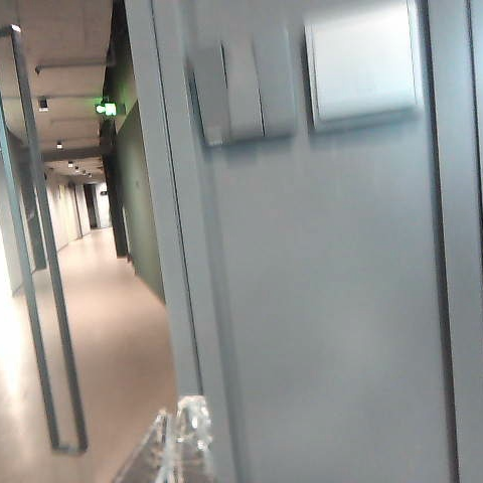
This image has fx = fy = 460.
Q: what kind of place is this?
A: It's an indoor corridor in a building, seen past a grey panel.
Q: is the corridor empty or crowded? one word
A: Empty
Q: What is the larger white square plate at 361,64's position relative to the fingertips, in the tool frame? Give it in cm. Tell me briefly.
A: 11.5 cm right, 1.0 cm up and 32.1 cm forward, gripper frame.
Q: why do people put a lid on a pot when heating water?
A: A lid keeps heat and steam in, so the water boils faster.
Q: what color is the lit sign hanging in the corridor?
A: The lit sign is green.
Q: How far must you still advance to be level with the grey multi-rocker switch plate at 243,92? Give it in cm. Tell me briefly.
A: I'd say 33.5 cm.
